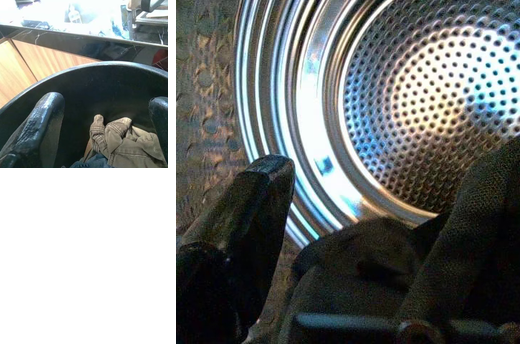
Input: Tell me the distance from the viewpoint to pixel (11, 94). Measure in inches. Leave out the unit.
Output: 45.7
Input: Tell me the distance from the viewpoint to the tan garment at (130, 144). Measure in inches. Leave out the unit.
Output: 11.3
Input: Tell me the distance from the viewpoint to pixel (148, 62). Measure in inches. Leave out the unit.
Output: 17.1
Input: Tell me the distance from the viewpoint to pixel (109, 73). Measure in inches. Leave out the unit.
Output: 10.4
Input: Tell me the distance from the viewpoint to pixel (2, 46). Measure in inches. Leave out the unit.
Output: 41.0
